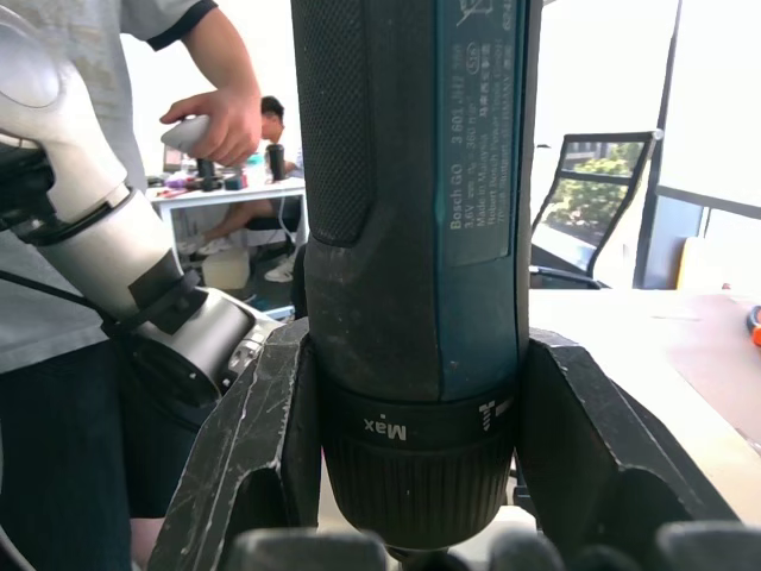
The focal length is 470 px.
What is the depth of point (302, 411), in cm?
7.1
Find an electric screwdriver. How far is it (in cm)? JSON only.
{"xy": [416, 88], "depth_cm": 5.9}
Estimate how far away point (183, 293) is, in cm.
27.7
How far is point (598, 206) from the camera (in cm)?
138.7
